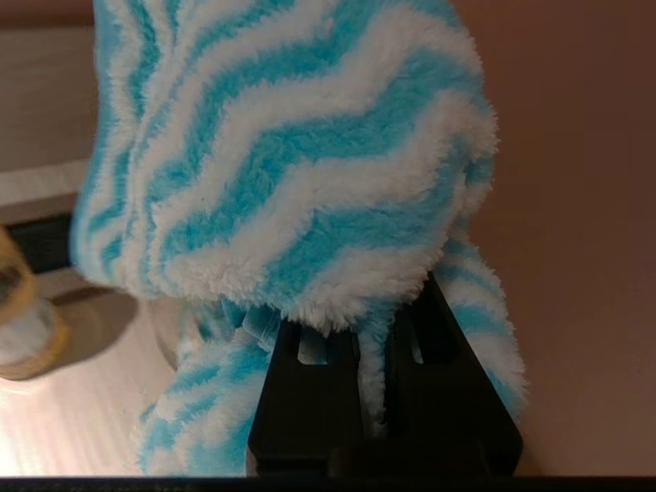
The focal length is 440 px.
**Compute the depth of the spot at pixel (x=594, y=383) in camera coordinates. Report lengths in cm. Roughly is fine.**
19 cm

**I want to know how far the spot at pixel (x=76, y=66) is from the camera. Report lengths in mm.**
421 mm

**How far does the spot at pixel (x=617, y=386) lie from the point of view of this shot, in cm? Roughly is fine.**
18 cm

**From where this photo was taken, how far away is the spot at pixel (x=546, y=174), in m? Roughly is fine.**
0.19 m

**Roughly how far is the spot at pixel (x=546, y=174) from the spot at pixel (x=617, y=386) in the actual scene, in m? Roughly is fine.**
0.09 m

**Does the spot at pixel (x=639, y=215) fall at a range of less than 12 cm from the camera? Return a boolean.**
false

